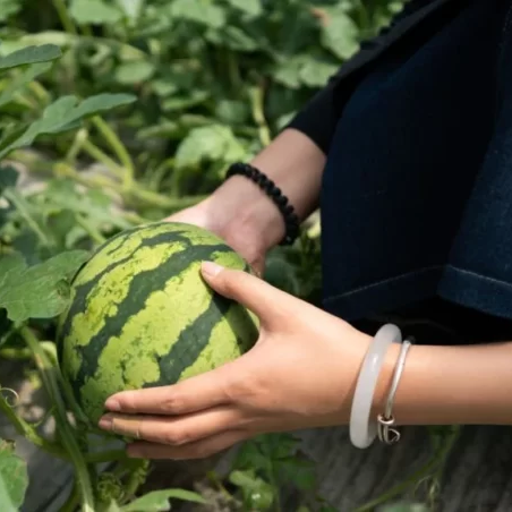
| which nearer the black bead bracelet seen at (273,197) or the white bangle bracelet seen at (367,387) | the white bangle bracelet |
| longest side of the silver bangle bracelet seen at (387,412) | 0.06 metres |
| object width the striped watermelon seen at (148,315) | 0.12 metres |
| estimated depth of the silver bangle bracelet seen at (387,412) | 0.75 metres |
